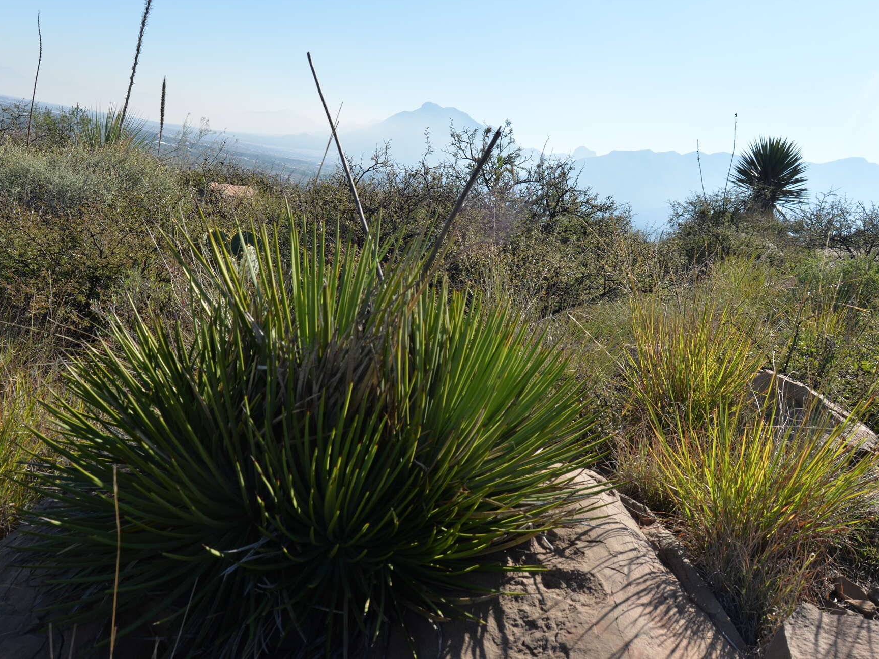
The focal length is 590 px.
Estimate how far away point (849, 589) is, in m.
2.422
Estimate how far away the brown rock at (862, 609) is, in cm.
235.2
